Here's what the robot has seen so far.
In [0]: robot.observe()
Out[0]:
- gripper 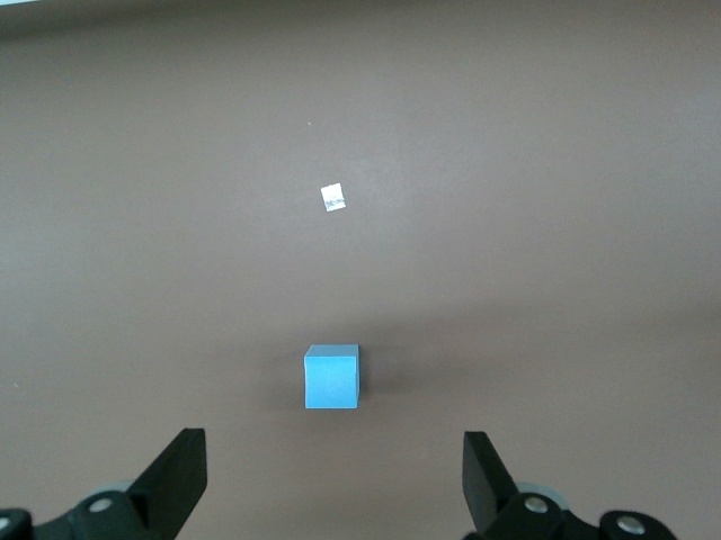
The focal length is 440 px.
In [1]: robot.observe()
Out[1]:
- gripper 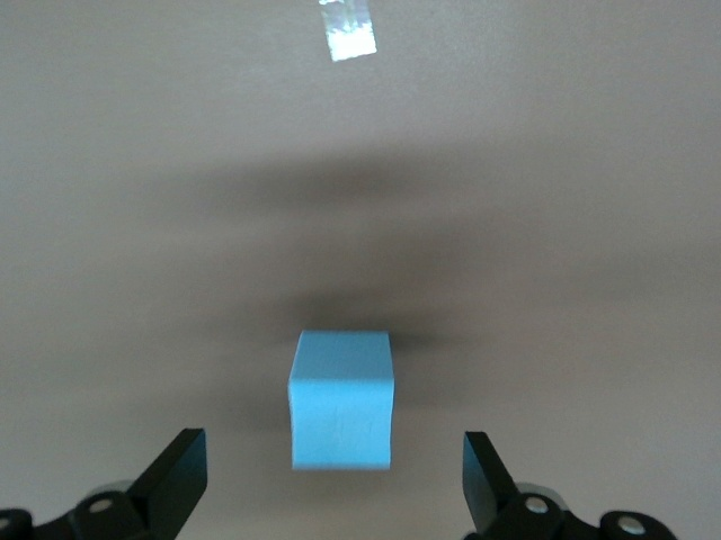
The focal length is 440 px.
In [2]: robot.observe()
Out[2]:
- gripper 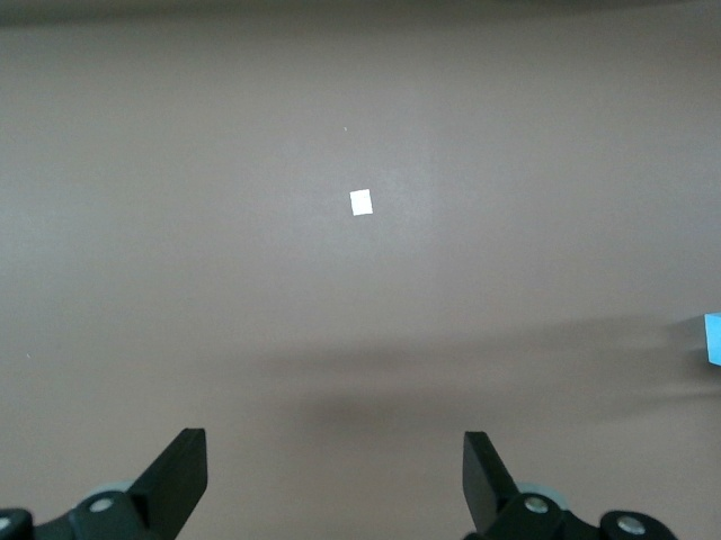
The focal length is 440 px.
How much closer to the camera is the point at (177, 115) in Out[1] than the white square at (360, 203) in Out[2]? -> 30.1 centimetres
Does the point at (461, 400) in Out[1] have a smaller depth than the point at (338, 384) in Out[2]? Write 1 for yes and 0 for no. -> 1
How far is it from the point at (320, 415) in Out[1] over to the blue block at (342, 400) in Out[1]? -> 1.6 centimetres
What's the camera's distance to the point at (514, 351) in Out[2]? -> 55.0 centimetres
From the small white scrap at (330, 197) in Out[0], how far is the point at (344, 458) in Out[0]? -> 33.7 centimetres
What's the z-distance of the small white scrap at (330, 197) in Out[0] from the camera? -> 53.8 centimetres
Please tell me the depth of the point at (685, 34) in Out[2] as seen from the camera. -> 52.6 centimetres
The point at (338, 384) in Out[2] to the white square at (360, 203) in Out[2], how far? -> 23.2 centimetres
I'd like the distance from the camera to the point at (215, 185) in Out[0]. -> 53.8 centimetres
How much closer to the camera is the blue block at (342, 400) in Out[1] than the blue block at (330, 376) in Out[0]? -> 24.6 centimetres
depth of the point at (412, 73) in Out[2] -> 53.8 centimetres
